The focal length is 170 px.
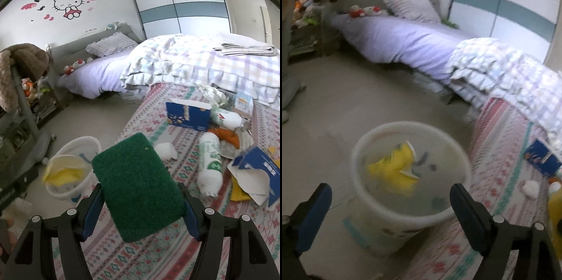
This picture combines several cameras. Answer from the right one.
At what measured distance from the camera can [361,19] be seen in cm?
87.5

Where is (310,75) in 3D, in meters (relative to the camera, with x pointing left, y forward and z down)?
(0.750, 0.891, -0.461)

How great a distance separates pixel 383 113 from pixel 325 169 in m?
0.401

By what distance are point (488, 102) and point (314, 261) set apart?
0.676m

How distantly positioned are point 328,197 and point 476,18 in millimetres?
2801

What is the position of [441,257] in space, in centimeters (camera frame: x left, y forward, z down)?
(-2.9, 15.1, 13.0)

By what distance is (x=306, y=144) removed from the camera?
53.3 cm

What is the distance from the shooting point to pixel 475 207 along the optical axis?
3.37 inches

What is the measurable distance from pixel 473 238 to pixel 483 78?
1.701ft

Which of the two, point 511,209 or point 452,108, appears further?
point 452,108

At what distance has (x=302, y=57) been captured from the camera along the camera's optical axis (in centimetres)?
107.4

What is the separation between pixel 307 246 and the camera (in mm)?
55

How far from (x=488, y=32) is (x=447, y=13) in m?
0.775

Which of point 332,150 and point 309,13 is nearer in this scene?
point 332,150

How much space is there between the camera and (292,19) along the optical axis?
1.479 ft

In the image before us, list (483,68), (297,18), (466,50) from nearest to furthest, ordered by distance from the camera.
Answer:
(483,68)
(466,50)
(297,18)

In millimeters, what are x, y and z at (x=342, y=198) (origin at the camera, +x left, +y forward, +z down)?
(239, 443, 184)

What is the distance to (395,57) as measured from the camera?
2.651ft

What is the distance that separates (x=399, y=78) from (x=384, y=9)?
80.3 cm

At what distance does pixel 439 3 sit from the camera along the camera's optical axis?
1.730 m

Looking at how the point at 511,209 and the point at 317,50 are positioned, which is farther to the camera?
the point at 317,50

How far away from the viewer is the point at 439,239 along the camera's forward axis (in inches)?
7.12

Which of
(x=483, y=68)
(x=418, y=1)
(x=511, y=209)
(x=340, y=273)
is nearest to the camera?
(x=511, y=209)
